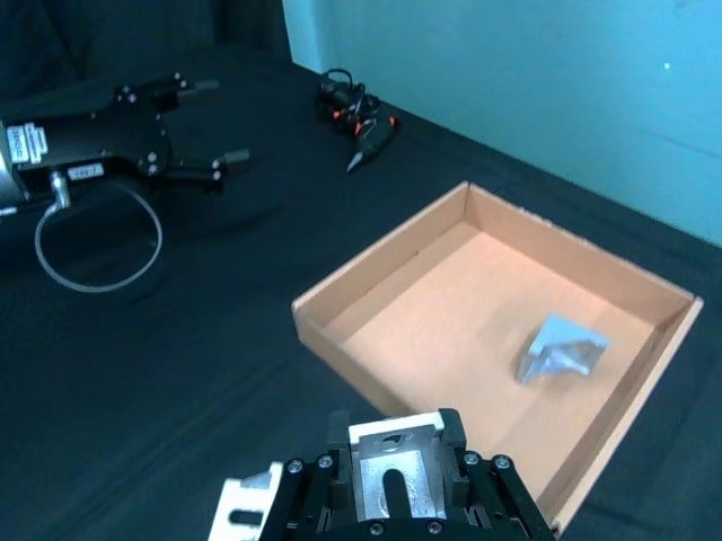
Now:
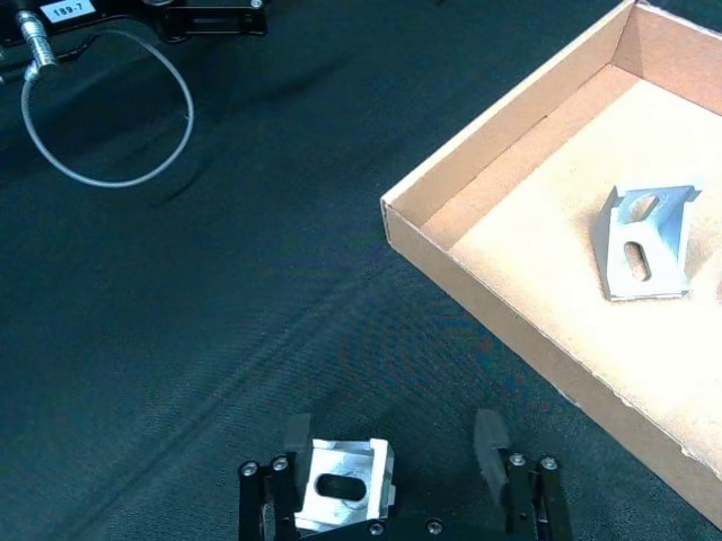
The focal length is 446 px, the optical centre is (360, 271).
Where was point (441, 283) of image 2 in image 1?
[334, 366]
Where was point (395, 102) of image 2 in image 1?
[313, 239]
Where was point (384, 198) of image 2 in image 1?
[294, 303]
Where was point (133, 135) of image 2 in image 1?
[107, 254]
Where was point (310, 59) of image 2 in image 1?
[253, 205]
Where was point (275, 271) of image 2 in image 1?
[212, 358]
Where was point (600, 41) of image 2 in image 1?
[449, 206]
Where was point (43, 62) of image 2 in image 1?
[63, 205]
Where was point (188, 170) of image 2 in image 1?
[150, 282]
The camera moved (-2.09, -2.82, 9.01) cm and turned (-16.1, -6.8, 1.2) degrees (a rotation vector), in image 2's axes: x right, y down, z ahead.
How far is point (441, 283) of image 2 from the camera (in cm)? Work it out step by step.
Same point in image 1: (334, 366)
Lens distortion: small
With the camera's turn undone = (334, 366) rotated by (16.1, 6.8, -1.2) degrees = (388, 239)
Disparity in x = 388 - 441 = -53 px
Pixels from centre = 388 - 360 = 28 px
Depth = (focal length * move right - pixels from centre * move ahead) / disparity = (446 * (-2.09) - 28 * 9.01) / (-53) = (-932.14 - 252.28) / (-53) = -1184.42 / (-53) = 22.3 cm
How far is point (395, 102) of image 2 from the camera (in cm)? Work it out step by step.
Same point in image 1: (313, 239)
Lens distortion: small
With the camera's turn undone = (313, 239) rotated by (16.1, 6.8, -1.2) degrees = (363, 108)
Disparity in x = 363 - 395 = -32 px
Pixels from centre = 363 - 360 = 3 px
Depth = (focal length * move right - pixels from centre * move ahead) / disparity = (446 * (-2.09) - 3 * 9.01) / (-32) = (-932.14 - 27.03) / (-32) = -959.17 / (-32) = 30.0 cm
